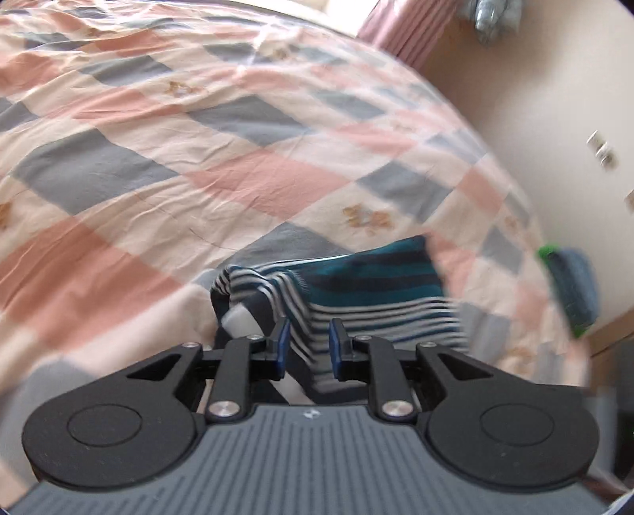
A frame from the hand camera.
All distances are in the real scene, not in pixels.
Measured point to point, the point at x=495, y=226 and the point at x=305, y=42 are 756 millimeters apart.
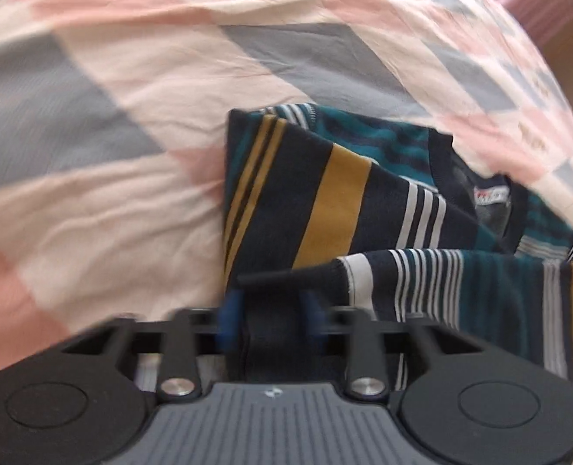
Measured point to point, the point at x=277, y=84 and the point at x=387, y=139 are 98 millimeters apart.
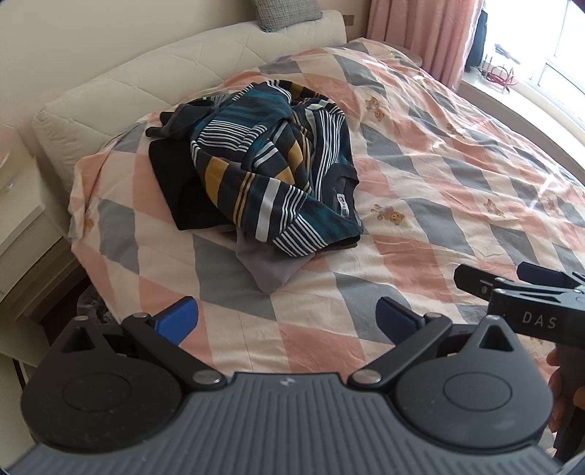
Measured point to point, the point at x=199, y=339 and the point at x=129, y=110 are 685 millimeters apart.
